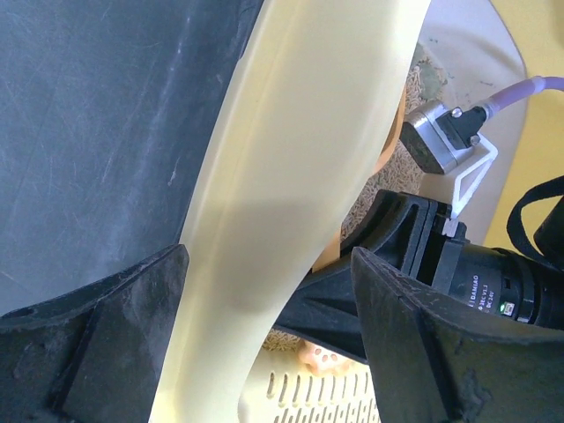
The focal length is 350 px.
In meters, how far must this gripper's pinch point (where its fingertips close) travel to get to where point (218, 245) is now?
0.038

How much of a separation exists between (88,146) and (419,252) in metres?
0.200

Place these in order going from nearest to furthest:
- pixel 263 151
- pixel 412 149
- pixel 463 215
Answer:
1. pixel 263 151
2. pixel 412 149
3. pixel 463 215

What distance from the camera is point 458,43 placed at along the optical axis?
0.297 m

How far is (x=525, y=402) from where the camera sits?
0.064m

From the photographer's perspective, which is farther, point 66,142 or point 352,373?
point 352,373

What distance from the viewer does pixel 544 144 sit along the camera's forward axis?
0.288m

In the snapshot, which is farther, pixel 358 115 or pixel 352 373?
pixel 352 373

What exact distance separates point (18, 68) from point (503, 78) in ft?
1.208

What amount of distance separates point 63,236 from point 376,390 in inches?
7.44

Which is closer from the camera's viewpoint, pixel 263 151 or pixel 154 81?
pixel 263 151

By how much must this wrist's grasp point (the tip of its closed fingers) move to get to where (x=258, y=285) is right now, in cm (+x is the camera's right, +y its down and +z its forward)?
(-1.1, 1.4, 0.6)

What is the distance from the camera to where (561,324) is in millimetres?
195

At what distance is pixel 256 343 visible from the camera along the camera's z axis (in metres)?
0.163

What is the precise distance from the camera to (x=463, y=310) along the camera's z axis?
91 mm

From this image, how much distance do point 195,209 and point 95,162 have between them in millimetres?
79

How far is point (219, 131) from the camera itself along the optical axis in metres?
0.167

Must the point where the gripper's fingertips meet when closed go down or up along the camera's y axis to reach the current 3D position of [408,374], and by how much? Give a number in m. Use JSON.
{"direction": "down", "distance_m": 0.028}

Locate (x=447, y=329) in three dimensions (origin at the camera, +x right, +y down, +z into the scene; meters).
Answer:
(0.040, 0.028, 0.083)

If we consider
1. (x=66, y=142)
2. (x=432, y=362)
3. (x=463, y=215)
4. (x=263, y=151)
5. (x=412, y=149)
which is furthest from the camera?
(x=463, y=215)

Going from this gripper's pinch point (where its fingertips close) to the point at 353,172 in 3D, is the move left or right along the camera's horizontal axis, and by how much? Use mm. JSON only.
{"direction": "right", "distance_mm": 27}

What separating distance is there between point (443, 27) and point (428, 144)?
0.483 feet

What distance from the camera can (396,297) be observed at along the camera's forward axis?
10.8 centimetres

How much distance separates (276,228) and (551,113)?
279mm

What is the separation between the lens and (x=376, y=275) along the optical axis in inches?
4.88

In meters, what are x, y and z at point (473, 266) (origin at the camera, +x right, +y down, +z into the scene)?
(0.112, 0.030, 0.198)

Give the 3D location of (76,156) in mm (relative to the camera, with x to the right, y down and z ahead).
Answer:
(-118, -33, 197)
